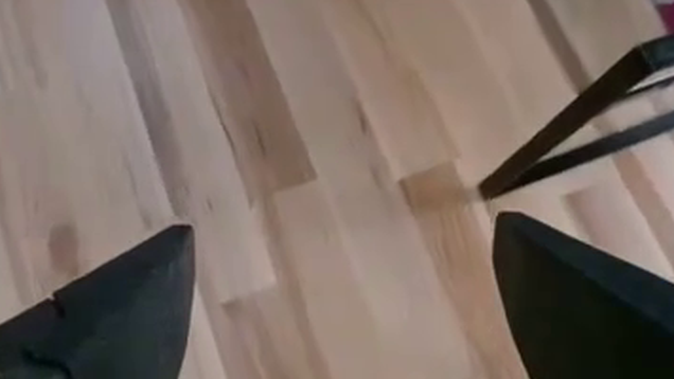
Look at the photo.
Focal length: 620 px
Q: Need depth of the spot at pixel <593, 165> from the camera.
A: Approximately 0.394 m.
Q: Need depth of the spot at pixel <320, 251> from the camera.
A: Approximately 0.363 m.
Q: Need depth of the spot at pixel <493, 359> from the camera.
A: Approximately 0.359 m.
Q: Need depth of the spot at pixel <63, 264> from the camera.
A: Approximately 0.344 m.
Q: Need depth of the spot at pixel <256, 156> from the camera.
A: Approximately 0.373 m.
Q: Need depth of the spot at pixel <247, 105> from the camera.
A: Approximately 0.380 m.
